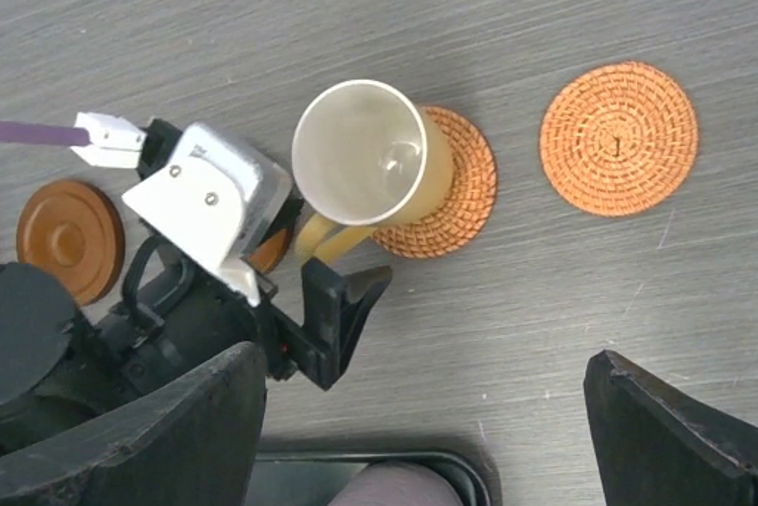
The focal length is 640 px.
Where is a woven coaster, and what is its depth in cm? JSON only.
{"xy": [620, 132], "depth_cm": 41.3}
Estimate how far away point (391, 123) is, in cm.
40.9
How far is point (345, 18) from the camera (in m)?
0.471
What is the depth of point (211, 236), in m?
0.251
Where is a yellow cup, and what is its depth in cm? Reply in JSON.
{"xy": [372, 157], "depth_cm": 43.1}
